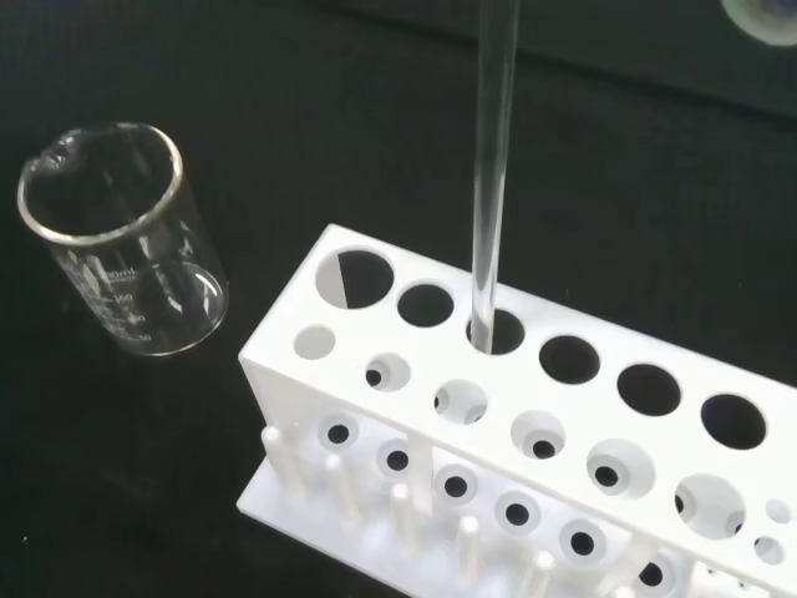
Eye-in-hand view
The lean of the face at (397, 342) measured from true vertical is 88 degrees.
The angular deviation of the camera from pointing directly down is 34 degrees.
